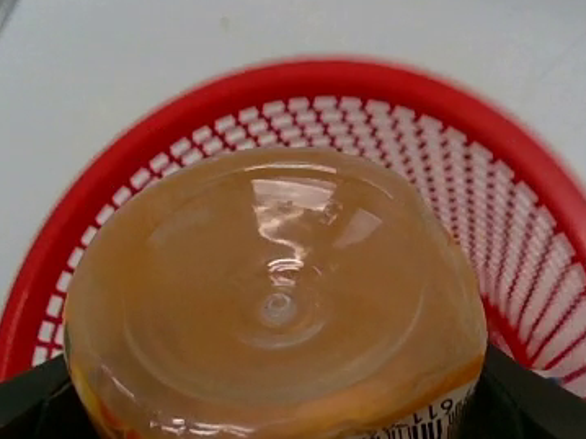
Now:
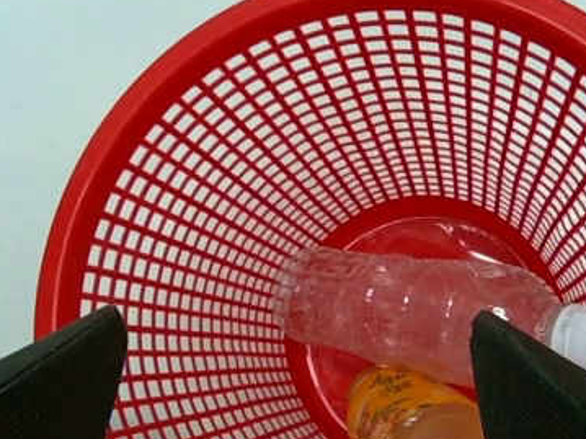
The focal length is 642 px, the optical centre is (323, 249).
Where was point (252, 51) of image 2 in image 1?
[174, 151]
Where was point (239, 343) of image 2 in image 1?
hidden
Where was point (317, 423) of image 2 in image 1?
out of view
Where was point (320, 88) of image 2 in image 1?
hidden
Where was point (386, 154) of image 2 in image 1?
hidden
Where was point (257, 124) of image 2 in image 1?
hidden
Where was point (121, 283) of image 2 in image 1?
hidden
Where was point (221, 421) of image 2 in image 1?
out of view
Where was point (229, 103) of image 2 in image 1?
hidden
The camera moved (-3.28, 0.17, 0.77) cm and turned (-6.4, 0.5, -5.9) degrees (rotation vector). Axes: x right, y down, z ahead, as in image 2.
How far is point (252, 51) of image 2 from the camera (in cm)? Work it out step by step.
Same point in image 1: (174, 151)
Lens distortion: small
With the camera's turn undone = (174, 151) rotated by (6.4, -0.5, 5.9) degrees = (179, 60)
Disparity in x = 179 − 252 = -73 px
Pixels from centre = 179 − 323 = -144 px
Depth = (focal length × move right − pixels from centre × move ahead) ÷ disparity = (642 × (-3.28) − (-144) × 0.77) ÷ (-73) = (-2105.76 − (-110.88)) ÷ (-73) = -1994.88 ÷ (-73) = 27.3 cm
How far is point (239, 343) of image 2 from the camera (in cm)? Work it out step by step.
Same point in image 1: hidden, so can't triangulate
Depth ≈ 37.4 cm
